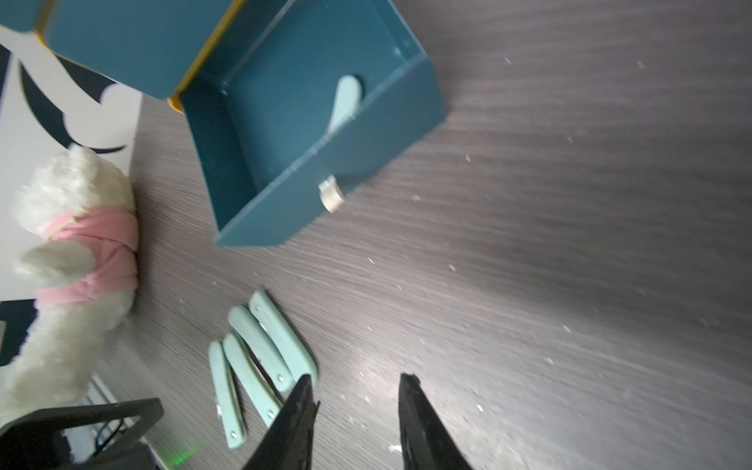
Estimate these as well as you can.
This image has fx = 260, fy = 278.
Aim at the drawer near (257, 100) image vertical direction - Up
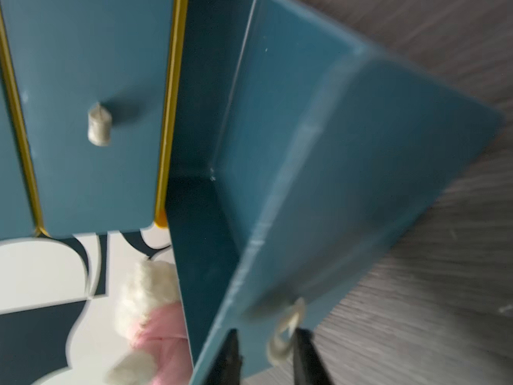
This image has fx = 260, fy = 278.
Aim at the drawer near (85, 13) image vertical direction - Up
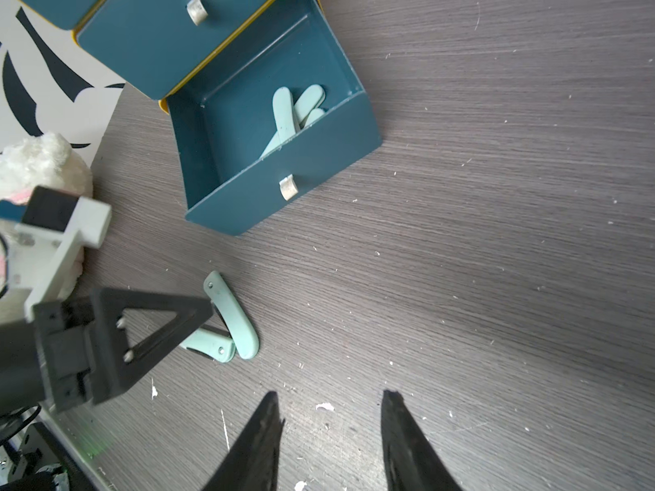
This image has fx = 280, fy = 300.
Aim at the drawer near (287, 52) image vertical direction - Up
